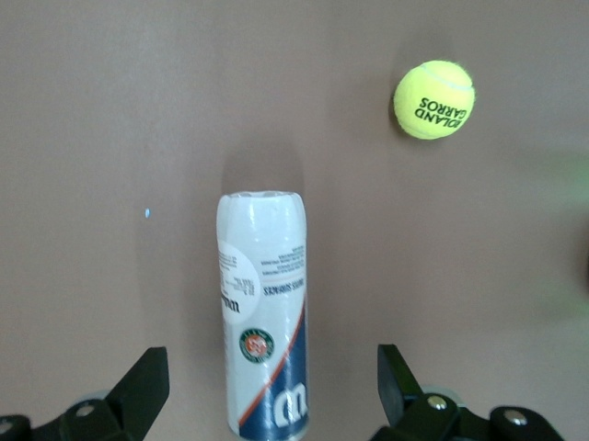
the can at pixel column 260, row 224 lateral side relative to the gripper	left
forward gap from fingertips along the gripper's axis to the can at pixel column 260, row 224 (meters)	0.11
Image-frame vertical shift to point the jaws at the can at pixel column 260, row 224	up
